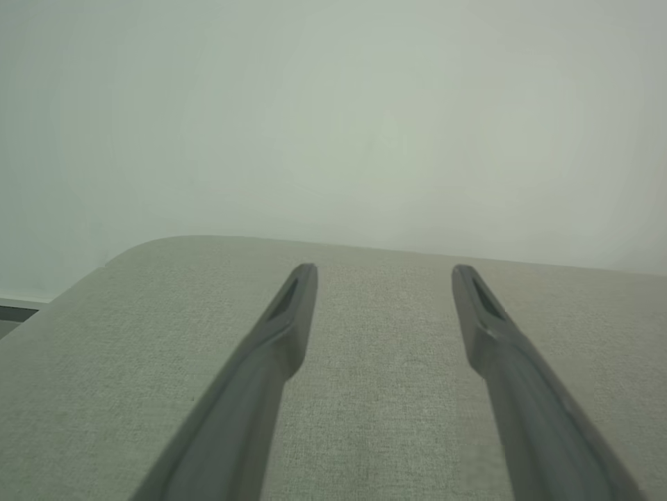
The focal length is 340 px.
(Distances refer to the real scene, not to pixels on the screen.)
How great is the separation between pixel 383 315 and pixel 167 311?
0.683 ft

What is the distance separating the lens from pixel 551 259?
66.5 cm

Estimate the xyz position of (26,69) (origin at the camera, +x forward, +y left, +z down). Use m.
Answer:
(0.602, 0.518, -0.307)

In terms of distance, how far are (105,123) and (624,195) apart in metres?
0.99

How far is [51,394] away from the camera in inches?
9.75

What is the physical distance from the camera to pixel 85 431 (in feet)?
0.72

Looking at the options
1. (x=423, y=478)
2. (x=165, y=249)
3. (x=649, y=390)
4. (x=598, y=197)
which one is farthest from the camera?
(x=598, y=197)

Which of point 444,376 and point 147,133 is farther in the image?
point 147,133

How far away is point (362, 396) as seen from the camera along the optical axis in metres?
0.24

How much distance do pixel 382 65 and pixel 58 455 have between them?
2.014 feet

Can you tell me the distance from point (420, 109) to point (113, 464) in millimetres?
603

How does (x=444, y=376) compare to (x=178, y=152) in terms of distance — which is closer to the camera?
(x=444, y=376)

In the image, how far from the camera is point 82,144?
645 millimetres

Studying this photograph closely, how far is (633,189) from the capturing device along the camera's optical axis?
598 mm

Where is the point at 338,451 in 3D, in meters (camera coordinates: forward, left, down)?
(0.209, -0.003, 0.130)

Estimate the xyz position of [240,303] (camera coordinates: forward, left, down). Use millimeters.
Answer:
(347, 93, 53)

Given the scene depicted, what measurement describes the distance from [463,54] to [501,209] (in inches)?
11.29

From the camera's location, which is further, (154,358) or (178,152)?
(178,152)

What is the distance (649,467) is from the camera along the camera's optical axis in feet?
0.63

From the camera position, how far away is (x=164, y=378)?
259 mm

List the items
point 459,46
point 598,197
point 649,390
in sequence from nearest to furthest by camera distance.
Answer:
point 649,390 < point 459,46 < point 598,197

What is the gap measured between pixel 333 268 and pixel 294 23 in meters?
0.41

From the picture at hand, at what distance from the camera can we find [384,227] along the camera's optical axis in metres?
0.67
